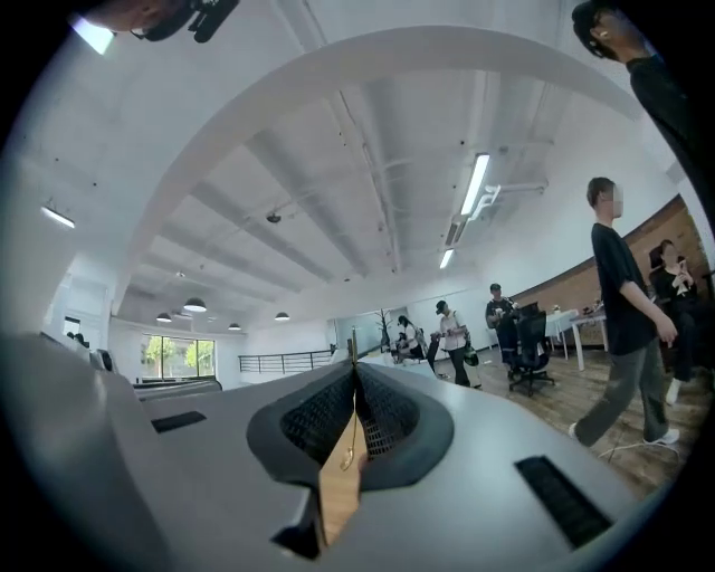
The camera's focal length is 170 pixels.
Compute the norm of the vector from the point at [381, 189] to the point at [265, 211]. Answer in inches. I get 84.6 inches.
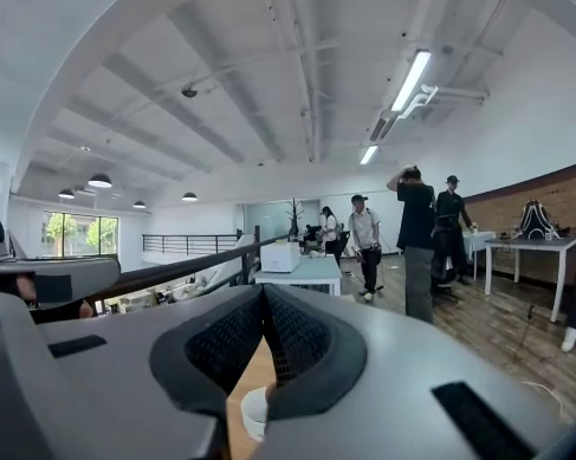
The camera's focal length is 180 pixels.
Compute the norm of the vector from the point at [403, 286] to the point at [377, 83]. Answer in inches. I get 137.0 inches.
